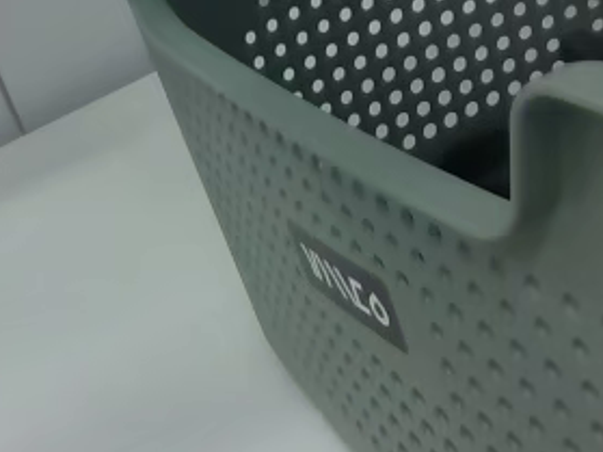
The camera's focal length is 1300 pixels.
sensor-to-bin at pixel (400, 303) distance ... 30.7 cm
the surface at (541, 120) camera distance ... 20.3 cm
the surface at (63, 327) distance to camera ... 56.1 cm
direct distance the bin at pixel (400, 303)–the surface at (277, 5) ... 20.5 cm
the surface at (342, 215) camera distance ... 30.9 cm
